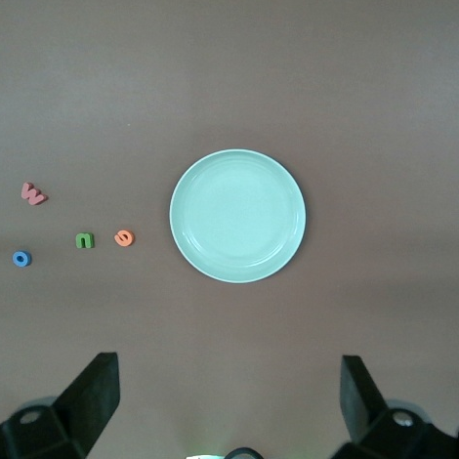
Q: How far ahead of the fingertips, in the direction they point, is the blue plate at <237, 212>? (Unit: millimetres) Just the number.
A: 413
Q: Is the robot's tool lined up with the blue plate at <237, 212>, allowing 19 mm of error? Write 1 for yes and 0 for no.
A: 0
